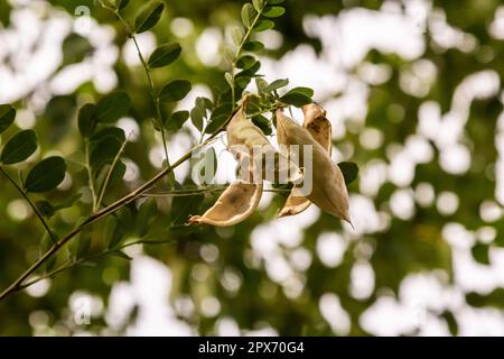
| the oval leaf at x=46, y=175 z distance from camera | 64.9 cm |
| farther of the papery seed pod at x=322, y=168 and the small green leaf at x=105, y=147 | The small green leaf |
